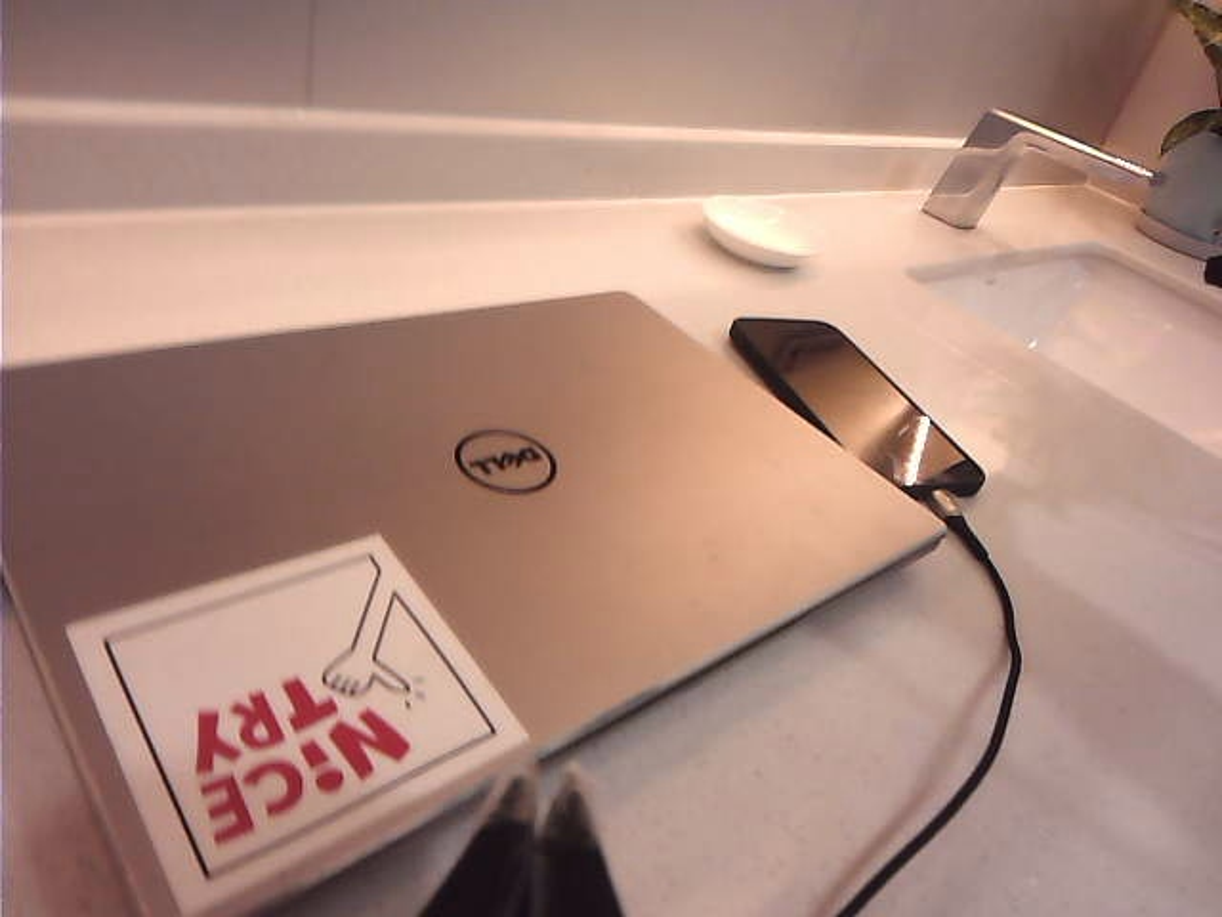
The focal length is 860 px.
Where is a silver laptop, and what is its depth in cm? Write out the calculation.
Position in the image: (604, 505)
Edge pixels: (14, 592), (887, 483)
Apparent size = √((887 - 14)² + (592 - 483)²) = 880 px
True size ≈ 32.7 cm
Distance = focal length · true size / apparent size = 860 · 32.7 / 880 = 32.0 cm
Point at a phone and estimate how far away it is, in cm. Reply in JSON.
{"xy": [812, 367], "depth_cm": 50.1}
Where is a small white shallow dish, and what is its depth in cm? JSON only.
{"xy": [757, 230], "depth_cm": 69.1}
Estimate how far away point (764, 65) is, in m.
0.723
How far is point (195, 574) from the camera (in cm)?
25.7
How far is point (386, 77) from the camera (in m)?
0.524
